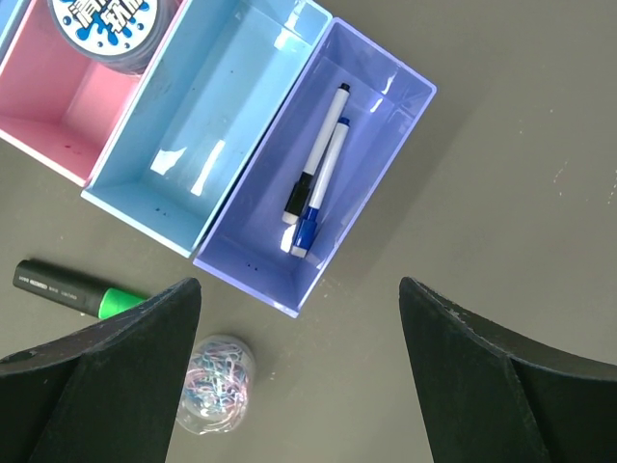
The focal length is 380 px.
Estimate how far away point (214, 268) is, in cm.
23.1
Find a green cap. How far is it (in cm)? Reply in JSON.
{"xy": [117, 301], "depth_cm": 30.0}
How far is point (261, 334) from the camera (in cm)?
32.3
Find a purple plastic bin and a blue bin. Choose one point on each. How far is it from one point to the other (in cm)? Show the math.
Purple plastic bin: pixel (245, 248), depth ≈ 30.3 cm
Blue bin: pixel (229, 63), depth ≈ 27.9 cm
Gap in the image plane ≈ 13.9 cm
Depth gap = 30.3 − 27.9 = 2.4 cm
Total distance = √(gap in the image plane² + depth gap²) = √(13.9² + 2.4²) = 14.1 cm
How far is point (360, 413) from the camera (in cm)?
33.9
